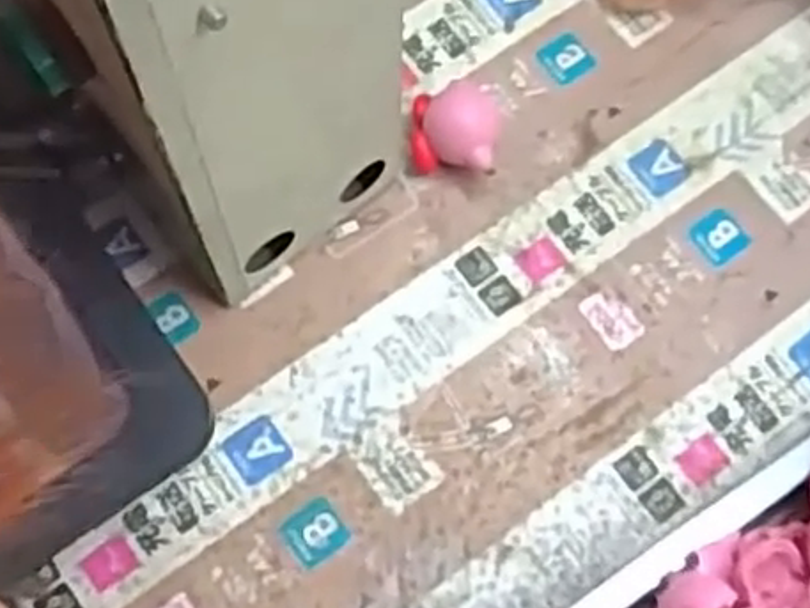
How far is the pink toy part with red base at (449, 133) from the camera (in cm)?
43.9
